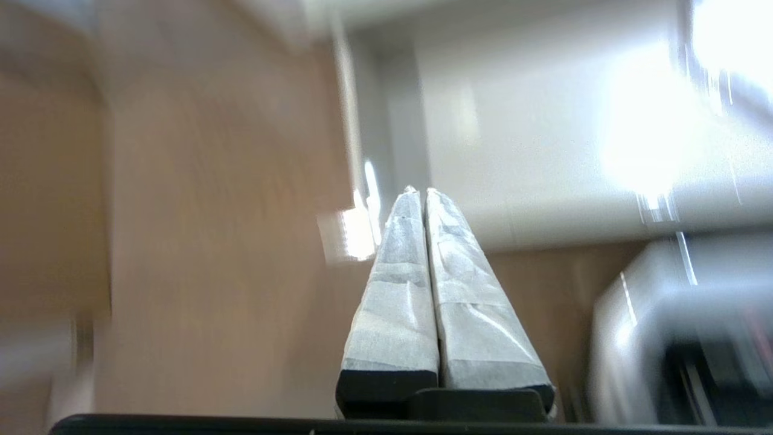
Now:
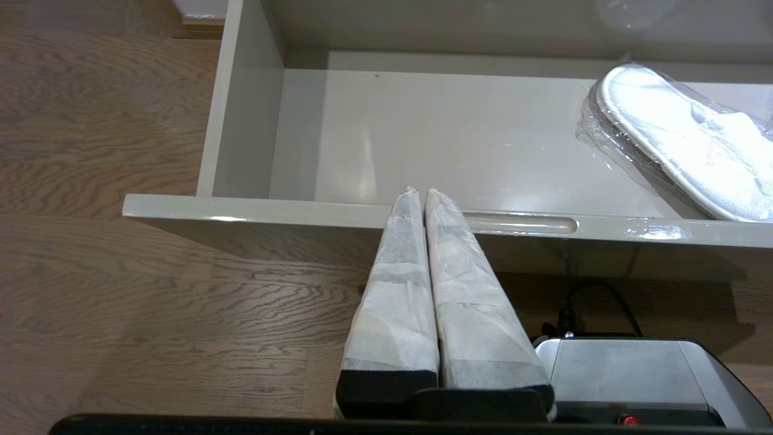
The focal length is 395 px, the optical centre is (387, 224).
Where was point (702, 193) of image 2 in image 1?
out of view
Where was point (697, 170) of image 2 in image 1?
out of view
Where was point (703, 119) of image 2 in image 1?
out of view
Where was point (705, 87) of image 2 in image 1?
out of view
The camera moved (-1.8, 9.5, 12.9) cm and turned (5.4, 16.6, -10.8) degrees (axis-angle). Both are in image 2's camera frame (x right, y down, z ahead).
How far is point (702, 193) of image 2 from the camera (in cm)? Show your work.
In image 1: out of view, so can't triangulate
Depth by eye ~ 47.3 cm
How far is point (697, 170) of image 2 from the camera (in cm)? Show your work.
In image 1: out of view, so can't triangulate
Depth by eye ~ 47.7 cm
